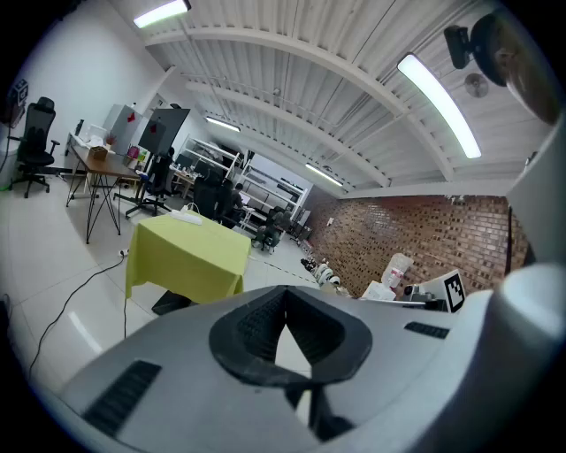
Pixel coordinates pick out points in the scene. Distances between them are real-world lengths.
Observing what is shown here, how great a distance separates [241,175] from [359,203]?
3.45 m

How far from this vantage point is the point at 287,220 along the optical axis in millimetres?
3167

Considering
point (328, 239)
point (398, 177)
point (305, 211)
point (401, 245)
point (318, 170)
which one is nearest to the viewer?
point (401, 245)

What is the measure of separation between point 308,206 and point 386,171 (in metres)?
4.43

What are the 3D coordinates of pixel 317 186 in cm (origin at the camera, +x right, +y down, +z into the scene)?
(122.4, -128.0, 455.2)

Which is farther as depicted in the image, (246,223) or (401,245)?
(246,223)

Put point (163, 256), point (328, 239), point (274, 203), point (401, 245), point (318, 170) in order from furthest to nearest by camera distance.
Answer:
1. point (274, 203)
2. point (328, 239)
3. point (318, 170)
4. point (401, 245)
5. point (163, 256)

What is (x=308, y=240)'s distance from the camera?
5621 millimetres

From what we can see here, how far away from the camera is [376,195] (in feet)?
9.26

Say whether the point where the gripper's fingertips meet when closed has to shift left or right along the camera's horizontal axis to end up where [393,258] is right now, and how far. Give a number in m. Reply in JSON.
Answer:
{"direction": "right", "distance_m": 1.531}

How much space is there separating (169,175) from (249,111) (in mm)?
2471

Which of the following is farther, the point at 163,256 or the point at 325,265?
the point at 325,265

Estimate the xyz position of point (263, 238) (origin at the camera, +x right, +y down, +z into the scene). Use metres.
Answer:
(-0.486, 0.387, 3.166)

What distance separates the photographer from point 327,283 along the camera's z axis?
240.2 cm

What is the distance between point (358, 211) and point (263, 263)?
2.73m

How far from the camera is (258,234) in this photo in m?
3.07

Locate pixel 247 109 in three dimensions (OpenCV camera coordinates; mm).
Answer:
(-894, -2805, 2663)

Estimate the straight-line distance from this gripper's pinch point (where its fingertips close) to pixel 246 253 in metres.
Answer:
0.82

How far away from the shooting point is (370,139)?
1.85m

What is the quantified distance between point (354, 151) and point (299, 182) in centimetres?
419.2

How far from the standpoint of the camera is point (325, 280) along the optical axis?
2682 millimetres

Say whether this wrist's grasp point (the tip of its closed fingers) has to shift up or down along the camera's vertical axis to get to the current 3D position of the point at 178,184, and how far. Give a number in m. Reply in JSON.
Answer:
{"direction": "up", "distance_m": 0.747}

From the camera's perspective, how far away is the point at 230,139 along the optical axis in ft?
13.21

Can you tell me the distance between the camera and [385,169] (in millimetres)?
2361

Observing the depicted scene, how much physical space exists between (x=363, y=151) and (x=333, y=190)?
7.351 ft

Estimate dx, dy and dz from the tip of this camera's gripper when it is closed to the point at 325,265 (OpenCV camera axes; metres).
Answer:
(1.052, 1.032, 3.042)

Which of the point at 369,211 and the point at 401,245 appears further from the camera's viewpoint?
the point at 369,211
